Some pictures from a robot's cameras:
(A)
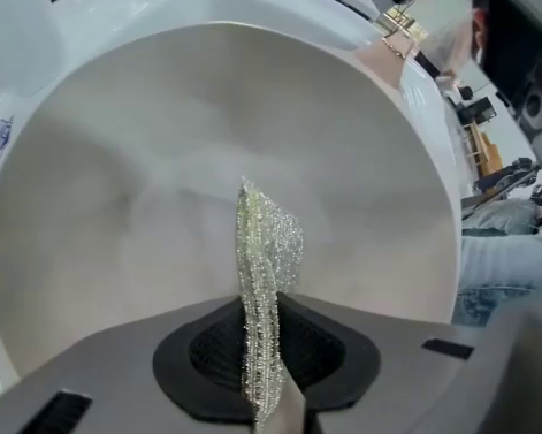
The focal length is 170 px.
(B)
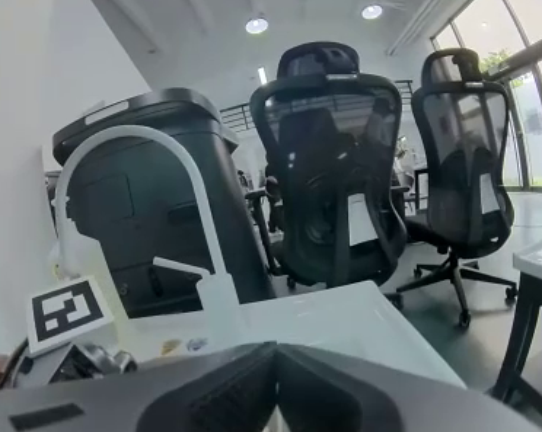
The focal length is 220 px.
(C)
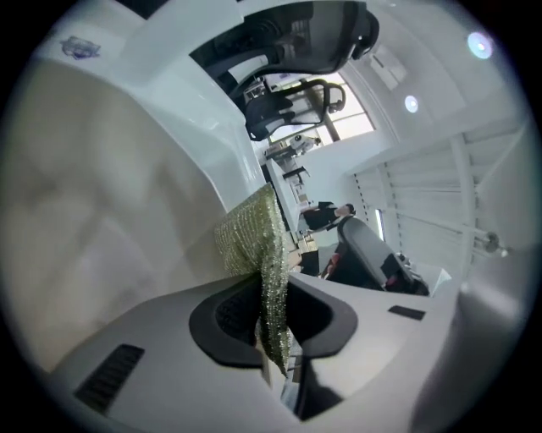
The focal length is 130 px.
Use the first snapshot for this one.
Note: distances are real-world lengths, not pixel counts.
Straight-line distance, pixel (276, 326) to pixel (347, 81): 18 centimeters.
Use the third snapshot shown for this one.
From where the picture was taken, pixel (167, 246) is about 11 centimeters away.
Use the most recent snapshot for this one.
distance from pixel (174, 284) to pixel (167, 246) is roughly 4 centimeters
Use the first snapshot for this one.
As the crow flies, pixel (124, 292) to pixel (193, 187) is 11 centimeters.
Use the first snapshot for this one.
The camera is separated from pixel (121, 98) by 9 centimeters.
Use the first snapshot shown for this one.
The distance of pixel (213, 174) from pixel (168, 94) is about 8 centimeters.
